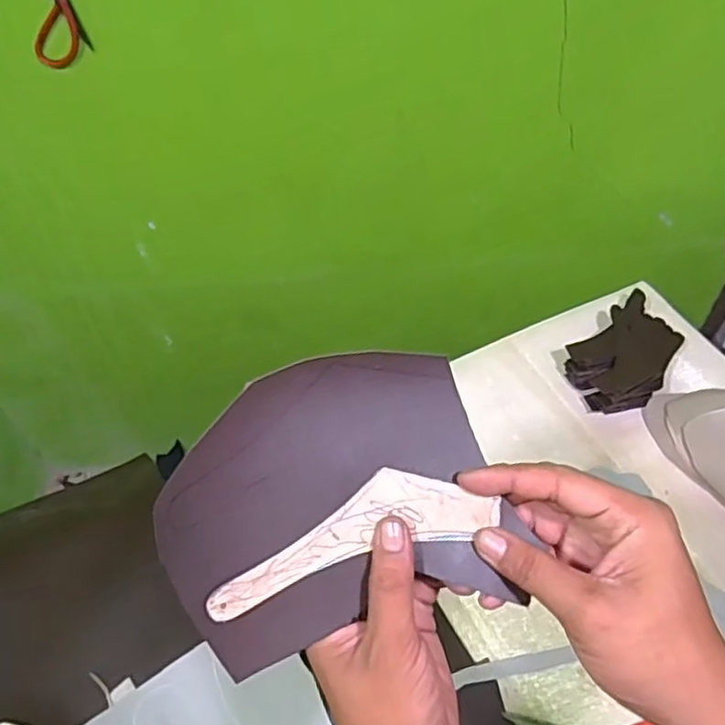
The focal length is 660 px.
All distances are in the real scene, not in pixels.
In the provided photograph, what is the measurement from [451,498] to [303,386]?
9.6 cm

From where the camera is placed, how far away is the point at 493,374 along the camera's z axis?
0.912 metres

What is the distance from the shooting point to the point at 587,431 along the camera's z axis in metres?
0.862

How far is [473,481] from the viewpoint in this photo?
1.101 feet

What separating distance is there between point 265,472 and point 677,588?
19.9 cm

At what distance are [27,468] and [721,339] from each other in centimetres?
157.3

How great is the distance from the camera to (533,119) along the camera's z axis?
1.000 m

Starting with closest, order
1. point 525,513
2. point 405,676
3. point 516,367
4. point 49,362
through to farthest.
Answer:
1. point 405,676
2. point 525,513
3. point 516,367
4. point 49,362

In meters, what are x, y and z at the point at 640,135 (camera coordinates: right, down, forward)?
(0.446, -0.365, 1.056)

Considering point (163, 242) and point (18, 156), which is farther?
point (163, 242)

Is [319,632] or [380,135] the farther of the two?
[380,135]

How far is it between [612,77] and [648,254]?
0.362 meters

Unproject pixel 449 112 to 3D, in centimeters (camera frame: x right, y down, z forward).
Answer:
(13.3, -38.1, 100.0)

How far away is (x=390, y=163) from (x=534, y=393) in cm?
43.6

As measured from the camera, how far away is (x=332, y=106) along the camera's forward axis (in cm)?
99.0

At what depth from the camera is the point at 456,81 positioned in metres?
0.967

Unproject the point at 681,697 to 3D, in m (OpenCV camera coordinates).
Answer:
(0.137, 0.144, 0.283)

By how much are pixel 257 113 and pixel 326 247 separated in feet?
0.811

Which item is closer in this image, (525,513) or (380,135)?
(525,513)

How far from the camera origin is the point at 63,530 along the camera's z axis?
0.750 m

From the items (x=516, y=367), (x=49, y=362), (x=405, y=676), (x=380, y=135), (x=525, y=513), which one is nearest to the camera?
(x=405, y=676)

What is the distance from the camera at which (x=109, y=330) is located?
1279 millimetres

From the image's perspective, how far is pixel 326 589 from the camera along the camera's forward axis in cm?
33.8
